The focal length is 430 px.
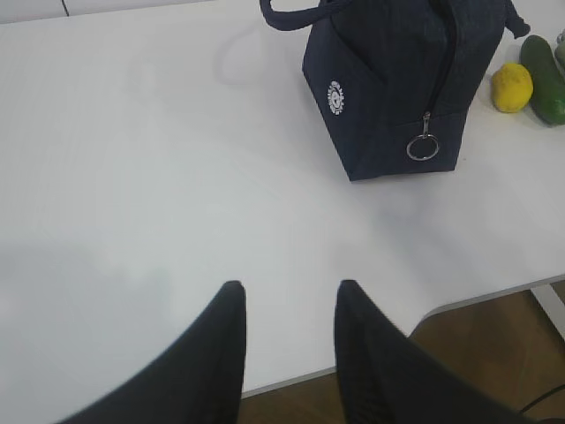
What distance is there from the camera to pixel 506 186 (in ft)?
1.401

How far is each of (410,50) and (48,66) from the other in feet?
1.342

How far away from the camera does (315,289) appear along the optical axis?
35.4 centimetres

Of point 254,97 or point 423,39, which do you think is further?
point 254,97

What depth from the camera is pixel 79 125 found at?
0.451m

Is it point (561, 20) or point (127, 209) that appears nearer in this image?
point (127, 209)

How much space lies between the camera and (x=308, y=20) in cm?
36.0

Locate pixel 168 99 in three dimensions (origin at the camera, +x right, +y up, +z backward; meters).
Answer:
(-0.126, 0.108, -0.480)

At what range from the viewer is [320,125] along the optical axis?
0.465 metres

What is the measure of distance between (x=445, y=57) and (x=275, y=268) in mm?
212

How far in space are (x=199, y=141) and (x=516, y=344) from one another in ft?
3.105

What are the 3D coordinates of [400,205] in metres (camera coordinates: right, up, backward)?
(0.110, -0.007, -0.408)

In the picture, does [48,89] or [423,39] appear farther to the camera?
[48,89]

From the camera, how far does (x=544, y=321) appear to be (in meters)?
1.061

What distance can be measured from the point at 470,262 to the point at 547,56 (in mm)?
285

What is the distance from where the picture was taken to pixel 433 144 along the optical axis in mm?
390

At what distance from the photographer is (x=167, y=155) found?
43.2 cm
